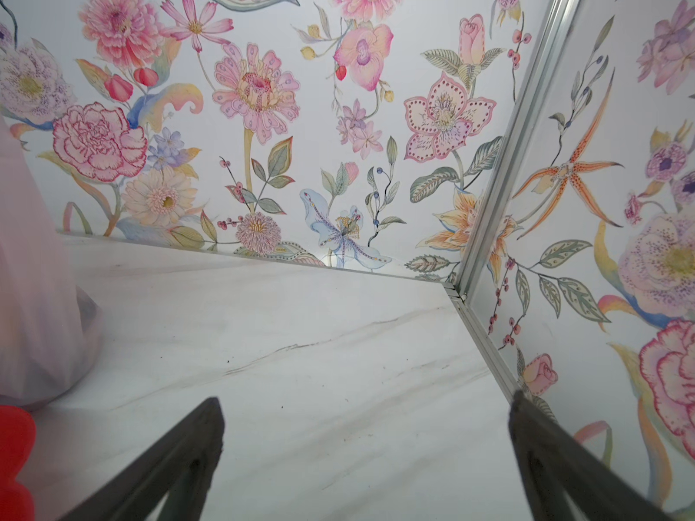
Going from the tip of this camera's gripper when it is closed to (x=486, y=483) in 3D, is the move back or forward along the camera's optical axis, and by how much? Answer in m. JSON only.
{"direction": "forward", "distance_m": 0.198}

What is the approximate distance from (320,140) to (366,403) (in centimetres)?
43.5

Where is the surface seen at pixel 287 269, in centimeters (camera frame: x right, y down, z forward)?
(-11.6, 1.5, 57.8)

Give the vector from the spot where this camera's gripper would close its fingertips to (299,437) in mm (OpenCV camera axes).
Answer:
(-53, 122, 212)

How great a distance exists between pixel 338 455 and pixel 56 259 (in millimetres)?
299

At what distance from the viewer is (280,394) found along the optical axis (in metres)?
0.348

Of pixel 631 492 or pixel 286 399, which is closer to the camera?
pixel 631 492

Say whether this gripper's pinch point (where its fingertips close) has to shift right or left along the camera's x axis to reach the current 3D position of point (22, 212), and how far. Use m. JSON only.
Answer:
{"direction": "left", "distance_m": 0.232}

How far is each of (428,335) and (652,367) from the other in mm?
261

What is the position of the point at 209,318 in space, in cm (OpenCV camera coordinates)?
(-19.7, 7.6, 43.7)

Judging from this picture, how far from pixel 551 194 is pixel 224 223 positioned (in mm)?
610

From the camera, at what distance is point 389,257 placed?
0.665m

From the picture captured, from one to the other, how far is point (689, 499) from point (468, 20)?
2.055 feet

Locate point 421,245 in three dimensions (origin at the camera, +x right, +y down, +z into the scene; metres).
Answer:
(0.170, -0.034, 0.649)

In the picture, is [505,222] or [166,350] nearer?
[166,350]

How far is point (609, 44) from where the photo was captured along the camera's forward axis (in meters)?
0.368

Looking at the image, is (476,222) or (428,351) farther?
(476,222)

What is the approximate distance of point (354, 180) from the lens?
0.592 m

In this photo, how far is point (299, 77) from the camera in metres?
0.512

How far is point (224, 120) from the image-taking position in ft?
1.783

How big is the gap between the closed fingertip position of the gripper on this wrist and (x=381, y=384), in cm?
30.2

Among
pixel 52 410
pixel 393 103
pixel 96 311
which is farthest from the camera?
pixel 393 103

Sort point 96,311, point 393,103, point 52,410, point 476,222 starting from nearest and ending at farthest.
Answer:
1. point 52,410
2. point 96,311
3. point 393,103
4. point 476,222

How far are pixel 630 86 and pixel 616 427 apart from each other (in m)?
0.383

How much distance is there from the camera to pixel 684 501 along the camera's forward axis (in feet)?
0.840

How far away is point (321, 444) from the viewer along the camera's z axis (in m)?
0.306

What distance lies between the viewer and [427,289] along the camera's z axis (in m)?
0.596
